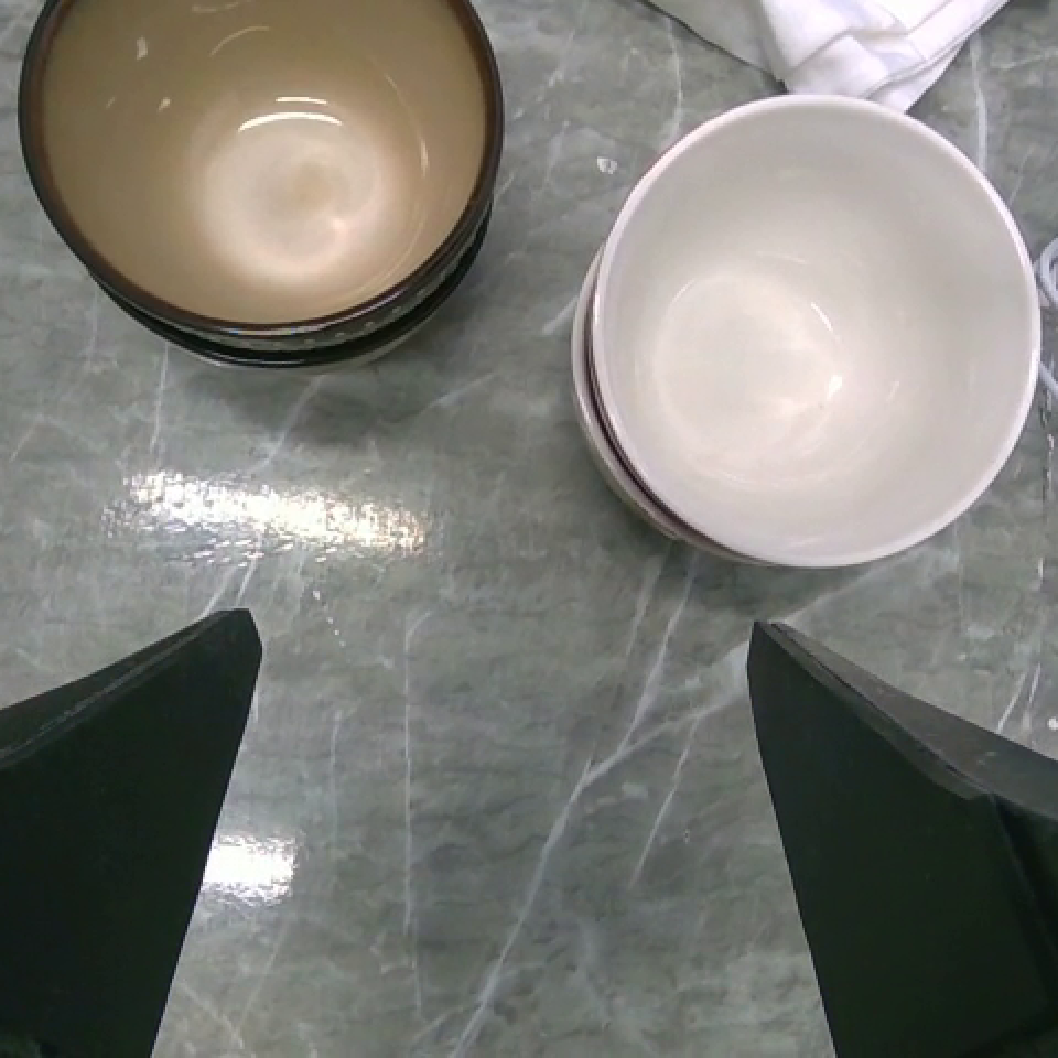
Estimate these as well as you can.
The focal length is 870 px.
Given a 20 cm finger opening, is the small white bowl seen at <818, 325> too wide?
Answer:
No
The tan dark-rimmed bowl seen at <265, 170> is fixed in place; which horizontal direction should the small white bowl seen at <818, 325> be shifted to reach it?
Answer:
Left
